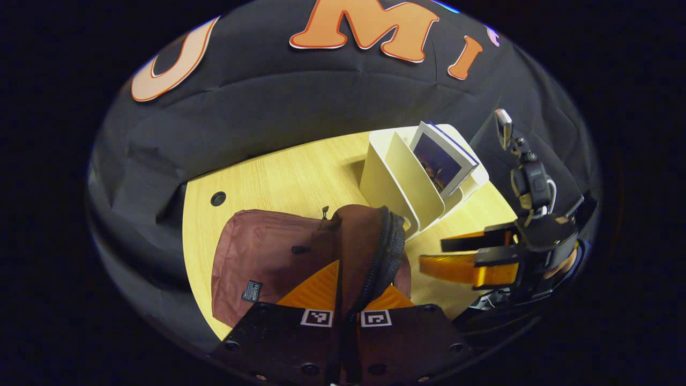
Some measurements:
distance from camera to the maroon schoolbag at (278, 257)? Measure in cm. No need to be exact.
29 centimetres
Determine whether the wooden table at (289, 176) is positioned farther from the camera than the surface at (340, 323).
Yes
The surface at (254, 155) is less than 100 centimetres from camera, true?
Yes
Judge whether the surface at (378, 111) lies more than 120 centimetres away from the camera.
No
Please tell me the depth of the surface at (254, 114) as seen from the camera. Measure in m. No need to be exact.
0.34 metres
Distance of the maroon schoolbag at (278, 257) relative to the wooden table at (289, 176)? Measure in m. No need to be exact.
0.29 metres
